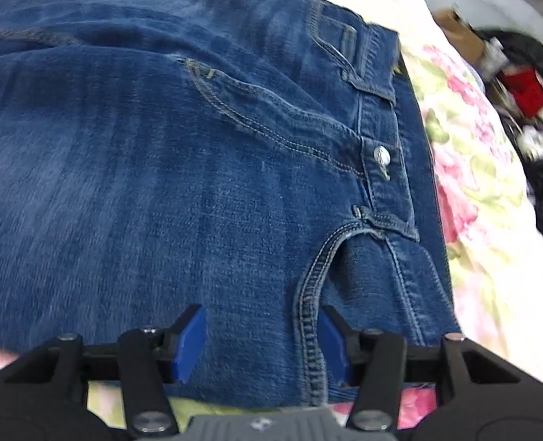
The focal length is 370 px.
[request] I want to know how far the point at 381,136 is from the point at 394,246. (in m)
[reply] 0.124 m
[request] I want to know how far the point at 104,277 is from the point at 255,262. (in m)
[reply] 0.093 m
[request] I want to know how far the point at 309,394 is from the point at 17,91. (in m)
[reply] 0.300 m
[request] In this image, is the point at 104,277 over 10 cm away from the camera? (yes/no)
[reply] yes
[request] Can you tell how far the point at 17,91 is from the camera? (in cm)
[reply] 23.4 cm
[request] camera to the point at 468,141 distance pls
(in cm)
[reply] 37.4 cm
